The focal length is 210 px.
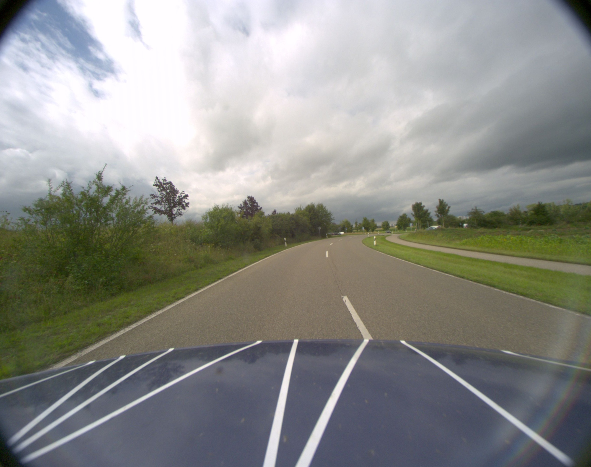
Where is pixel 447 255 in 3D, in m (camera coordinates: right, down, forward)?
(9.43, 1.22, 13.00)

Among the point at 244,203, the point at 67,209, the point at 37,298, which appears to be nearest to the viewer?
the point at 37,298

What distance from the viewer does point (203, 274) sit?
8.94 meters

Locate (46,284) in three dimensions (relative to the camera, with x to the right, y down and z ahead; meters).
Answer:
(-6.58, 1.27, 5.45)

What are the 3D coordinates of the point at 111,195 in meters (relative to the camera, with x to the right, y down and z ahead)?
(-5.59, -1.21, 6.26)

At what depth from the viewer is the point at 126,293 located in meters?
6.08

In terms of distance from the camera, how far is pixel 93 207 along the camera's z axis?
6.17 meters

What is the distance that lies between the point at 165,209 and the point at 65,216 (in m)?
13.7

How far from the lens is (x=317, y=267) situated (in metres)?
10.1

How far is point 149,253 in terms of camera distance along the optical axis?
9.28 metres

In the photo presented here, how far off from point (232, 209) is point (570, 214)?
10193 centimetres

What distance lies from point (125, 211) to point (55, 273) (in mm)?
2708

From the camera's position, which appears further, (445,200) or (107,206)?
(445,200)

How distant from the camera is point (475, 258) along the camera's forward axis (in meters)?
12.0

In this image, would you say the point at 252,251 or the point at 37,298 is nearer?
the point at 37,298

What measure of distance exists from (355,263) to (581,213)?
3403 inches

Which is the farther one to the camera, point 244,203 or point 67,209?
point 244,203

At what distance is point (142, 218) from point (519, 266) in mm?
15931

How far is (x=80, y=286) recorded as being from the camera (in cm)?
555

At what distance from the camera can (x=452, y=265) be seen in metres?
9.87

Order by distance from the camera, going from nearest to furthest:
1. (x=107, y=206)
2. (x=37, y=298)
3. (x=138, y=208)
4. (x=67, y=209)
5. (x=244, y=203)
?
(x=37, y=298), (x=67, y=209), (x=107, y=206), (x=138, y=208), (x=244, y=203)

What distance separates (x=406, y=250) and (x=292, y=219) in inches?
881

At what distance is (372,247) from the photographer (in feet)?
66.1
